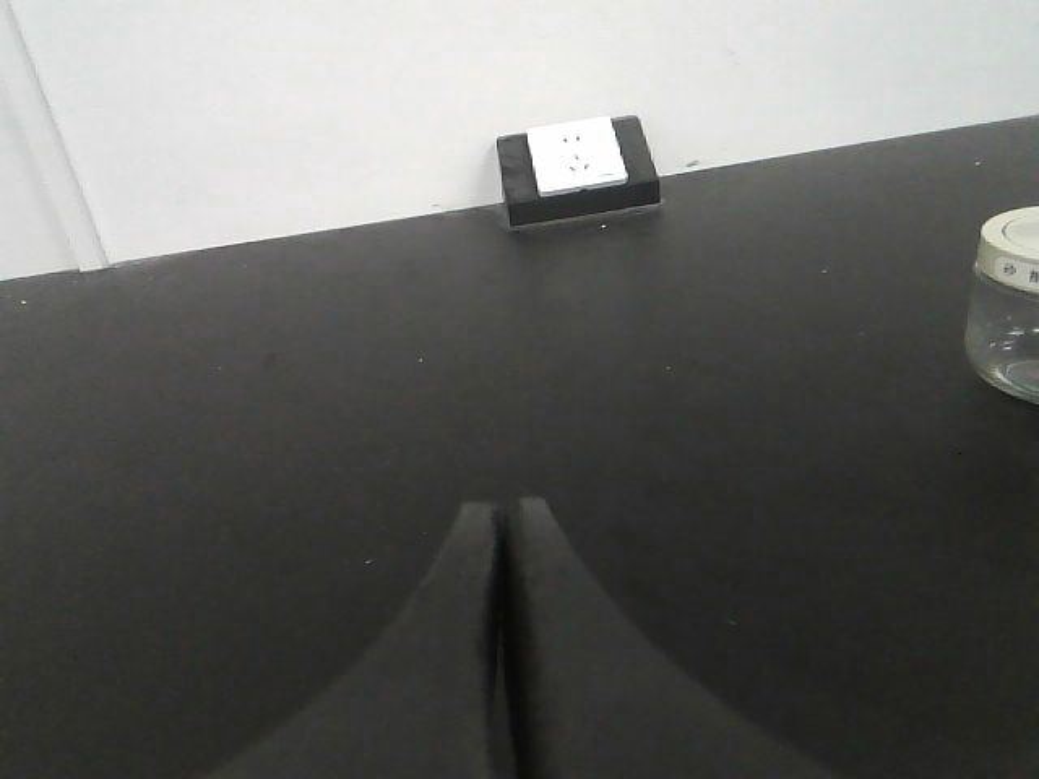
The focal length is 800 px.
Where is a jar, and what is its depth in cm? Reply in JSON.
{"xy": [1004, 291], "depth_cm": 37.8}
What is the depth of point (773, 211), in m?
0.700
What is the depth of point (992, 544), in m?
0.316
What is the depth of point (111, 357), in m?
0.615
